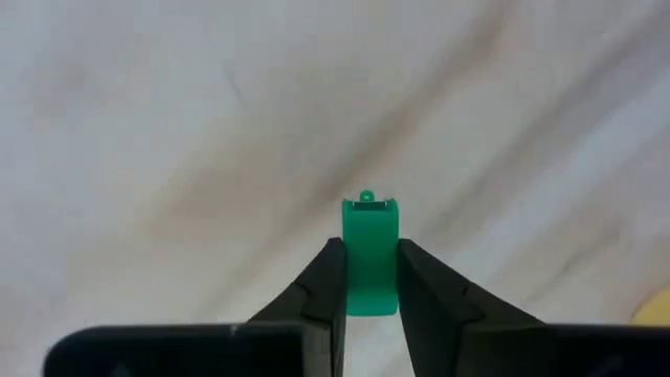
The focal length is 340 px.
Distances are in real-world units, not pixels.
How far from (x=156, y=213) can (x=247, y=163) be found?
4.7cm

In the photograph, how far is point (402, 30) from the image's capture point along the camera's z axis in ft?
0.424

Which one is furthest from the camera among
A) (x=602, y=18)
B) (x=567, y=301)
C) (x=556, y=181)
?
(x=567, y=301)

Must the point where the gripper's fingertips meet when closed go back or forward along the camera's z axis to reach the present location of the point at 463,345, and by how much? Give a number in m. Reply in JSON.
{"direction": "back", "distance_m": 0.052}

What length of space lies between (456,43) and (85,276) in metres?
0.194

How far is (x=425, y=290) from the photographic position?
0.241 feet

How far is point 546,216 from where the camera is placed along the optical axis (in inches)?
6.12

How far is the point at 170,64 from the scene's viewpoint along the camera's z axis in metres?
0.130

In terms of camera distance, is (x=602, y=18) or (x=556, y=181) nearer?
(x=602, y=18)

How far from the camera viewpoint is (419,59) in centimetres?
13.3

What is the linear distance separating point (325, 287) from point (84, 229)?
136 millimetres

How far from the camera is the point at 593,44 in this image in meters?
0.133

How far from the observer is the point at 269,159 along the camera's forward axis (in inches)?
5.64

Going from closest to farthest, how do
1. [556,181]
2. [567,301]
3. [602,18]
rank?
1. [602,18]
2. [556,181]
3. [567,301]

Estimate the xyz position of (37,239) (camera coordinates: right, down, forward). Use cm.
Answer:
(-13.6, 2.1, 15.1)

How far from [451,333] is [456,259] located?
106mm

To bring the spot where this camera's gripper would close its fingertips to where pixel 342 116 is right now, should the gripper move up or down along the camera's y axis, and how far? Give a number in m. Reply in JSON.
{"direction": "up", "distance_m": 0.050}

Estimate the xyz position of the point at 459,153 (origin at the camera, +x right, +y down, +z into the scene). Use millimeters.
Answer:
(52, -17, 145)

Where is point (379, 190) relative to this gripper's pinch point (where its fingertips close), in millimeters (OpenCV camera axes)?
(8, -20, 39)

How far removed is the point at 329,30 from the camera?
0.129 meters

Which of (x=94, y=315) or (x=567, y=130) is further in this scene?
(x=94, y=315)

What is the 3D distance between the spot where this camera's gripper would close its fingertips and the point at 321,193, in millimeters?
46

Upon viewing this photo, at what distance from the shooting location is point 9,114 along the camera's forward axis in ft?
0.441

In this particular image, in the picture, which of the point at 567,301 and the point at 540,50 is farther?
the point at 567,301

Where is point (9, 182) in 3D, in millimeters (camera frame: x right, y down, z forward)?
(-140, -4, 143)

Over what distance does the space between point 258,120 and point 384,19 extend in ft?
0.207

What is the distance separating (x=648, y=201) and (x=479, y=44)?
110 mm
